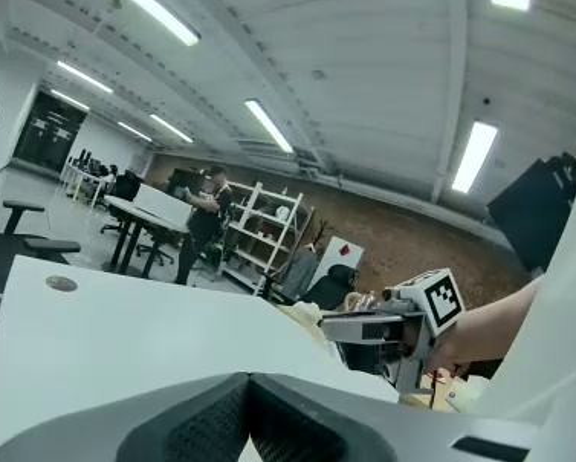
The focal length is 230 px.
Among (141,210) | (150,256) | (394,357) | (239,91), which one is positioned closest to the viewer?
(394,357)

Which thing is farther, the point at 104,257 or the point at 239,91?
the point at 239,91

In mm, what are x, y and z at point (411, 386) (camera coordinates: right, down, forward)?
(164, 186, 243)

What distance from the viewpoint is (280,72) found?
261.6 centimetres

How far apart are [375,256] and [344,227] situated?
2.519 feet

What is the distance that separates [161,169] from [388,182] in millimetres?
5046

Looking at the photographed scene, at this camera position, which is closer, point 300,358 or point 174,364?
point 174,364

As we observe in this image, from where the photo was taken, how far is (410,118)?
248.5 centimetres

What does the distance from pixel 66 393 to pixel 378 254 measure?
4.228m

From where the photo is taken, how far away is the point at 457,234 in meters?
3.529

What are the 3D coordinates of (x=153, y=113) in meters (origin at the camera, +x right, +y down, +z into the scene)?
(-2.813, -2.675, 4.335)

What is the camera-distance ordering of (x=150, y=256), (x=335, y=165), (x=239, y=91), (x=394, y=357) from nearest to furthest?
(x=394, y=357) → (x=150, y=256) → (x=239, y=91) → (x=335, y=165)

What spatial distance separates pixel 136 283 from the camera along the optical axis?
44.9 cm

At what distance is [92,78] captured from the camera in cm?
316.0

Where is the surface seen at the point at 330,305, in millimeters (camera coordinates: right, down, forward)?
(325, 537, 1656)

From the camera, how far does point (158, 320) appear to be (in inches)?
14.00

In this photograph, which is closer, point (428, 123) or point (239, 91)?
point (428, 123)

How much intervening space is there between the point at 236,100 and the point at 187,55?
3.479 feet

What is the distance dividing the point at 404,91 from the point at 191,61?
2.777m

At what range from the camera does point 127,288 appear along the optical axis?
0.405 metres

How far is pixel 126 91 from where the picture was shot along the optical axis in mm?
4007

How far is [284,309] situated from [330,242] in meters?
2.886

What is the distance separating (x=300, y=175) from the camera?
4894 millimetres
